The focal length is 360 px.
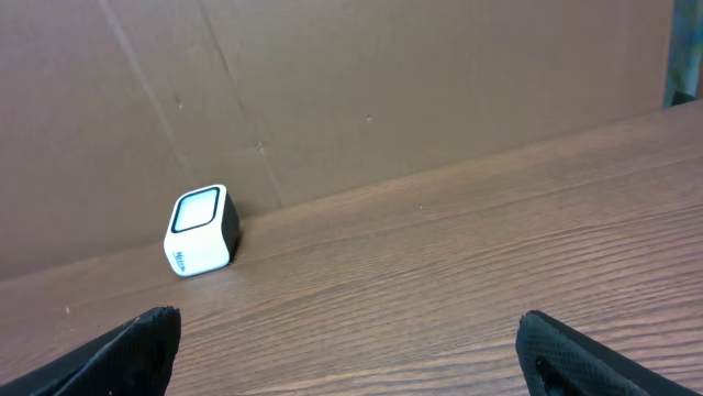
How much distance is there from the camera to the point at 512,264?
1.189 feet

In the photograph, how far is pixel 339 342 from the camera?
0.335 meters

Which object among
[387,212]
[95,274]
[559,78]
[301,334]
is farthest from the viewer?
[95,274]

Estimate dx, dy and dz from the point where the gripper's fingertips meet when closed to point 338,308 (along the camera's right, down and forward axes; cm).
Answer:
(-1.0, 8.4, 28.3)

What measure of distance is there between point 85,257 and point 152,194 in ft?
0.719

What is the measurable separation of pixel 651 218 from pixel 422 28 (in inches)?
15.15

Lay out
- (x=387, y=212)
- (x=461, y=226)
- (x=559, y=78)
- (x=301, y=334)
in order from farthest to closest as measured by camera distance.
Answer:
(x=559, y=78)
(x=387, y=212)
(x=461, y=226)
(x=301, y=334)

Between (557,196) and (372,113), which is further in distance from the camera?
(372,113)

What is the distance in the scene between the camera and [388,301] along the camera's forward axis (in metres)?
0.365

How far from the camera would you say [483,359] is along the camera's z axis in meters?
0.278

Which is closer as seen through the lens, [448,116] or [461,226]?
[461,226]

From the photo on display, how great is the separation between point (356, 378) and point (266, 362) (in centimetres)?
9.5

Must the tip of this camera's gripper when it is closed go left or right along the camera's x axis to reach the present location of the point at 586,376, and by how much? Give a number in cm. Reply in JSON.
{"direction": "right", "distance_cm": 4.6}

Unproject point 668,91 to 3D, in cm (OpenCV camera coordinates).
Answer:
(52.3, -17.1, 57.7)

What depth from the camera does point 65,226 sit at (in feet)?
2.284

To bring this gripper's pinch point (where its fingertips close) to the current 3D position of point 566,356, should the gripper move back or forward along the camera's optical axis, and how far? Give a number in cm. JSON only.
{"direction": "back", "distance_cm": 2.1}

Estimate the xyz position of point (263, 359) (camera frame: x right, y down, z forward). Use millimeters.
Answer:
(-83, 157, 344)

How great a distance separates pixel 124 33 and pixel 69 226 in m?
0.401

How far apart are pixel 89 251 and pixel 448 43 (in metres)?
0.786

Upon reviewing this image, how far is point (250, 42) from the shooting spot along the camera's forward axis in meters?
0.548

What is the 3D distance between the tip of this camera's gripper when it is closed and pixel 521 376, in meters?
0.228

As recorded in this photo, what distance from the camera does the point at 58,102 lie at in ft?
1.939

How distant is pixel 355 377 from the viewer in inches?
11.68

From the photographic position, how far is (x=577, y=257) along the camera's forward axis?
1.133ft

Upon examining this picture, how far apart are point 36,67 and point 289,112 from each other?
0.409 meters

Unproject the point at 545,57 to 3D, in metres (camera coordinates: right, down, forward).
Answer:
(0.310, -0.218, 0.555)

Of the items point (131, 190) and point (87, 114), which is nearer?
point (87, 114)
